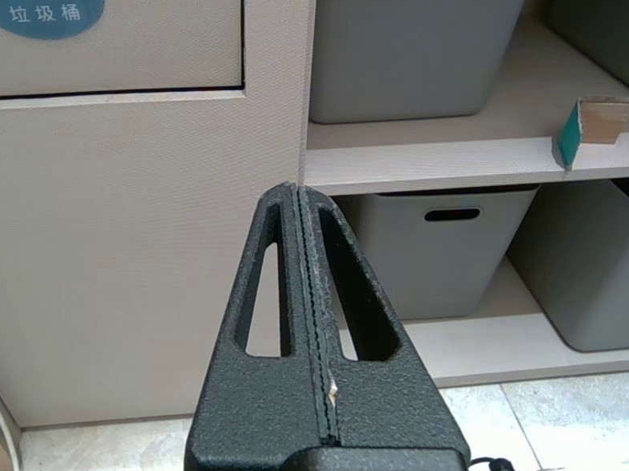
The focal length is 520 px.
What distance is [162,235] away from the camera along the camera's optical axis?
0.537m

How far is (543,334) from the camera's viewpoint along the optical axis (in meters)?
0.936

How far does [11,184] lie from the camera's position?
1.508 feet

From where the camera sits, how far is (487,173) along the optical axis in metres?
0.591

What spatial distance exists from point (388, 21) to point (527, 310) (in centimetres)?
62.6

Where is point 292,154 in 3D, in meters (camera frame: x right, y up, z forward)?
(-0.023, 0.078, 0.497)

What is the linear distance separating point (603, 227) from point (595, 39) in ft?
0.905

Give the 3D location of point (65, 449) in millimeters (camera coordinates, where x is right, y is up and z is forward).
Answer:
(-377, -324, 746)

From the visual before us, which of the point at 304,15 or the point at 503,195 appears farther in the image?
the point at 503,195

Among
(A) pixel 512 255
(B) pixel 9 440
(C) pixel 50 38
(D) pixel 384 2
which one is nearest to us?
(C) pixel 50 38

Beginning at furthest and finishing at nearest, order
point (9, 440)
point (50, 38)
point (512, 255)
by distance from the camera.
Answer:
point (512, 255) > point (9, 440) > point (50, 38)

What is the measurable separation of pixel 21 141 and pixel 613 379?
3.156ft

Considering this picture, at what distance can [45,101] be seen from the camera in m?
0.418

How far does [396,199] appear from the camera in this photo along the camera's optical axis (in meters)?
0.717

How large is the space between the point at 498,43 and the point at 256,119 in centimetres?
30.6

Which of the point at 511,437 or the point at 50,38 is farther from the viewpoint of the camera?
the point at 511,437

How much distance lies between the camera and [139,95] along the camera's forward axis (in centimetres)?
43.3

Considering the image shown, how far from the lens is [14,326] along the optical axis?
0.598 metres

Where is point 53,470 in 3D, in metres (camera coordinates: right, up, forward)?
(-0.385, -0.348, 0.724)

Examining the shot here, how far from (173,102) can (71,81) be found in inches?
3.51

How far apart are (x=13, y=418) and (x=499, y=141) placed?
776mm

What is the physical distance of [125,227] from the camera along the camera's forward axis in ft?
1.704

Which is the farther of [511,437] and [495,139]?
[511,437]
